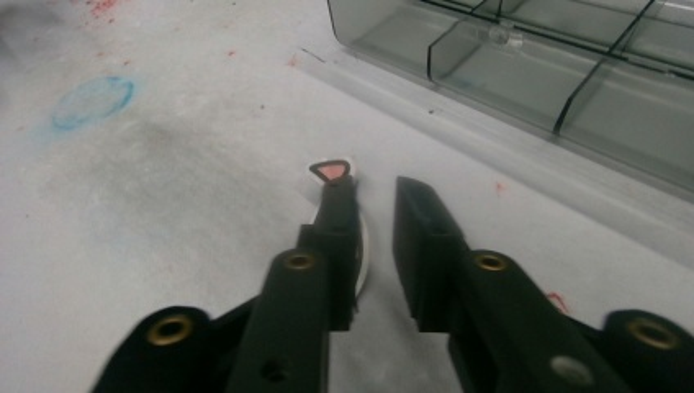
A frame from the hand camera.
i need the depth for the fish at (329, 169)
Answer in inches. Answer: 6.0 in.
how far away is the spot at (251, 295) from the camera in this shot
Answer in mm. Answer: 124 mm.
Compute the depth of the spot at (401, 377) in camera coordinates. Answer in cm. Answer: 10.4 cm.
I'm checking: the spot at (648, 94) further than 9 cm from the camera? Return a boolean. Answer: True
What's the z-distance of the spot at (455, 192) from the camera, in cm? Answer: 13.8 cm.
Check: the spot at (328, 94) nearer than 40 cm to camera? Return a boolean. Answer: True
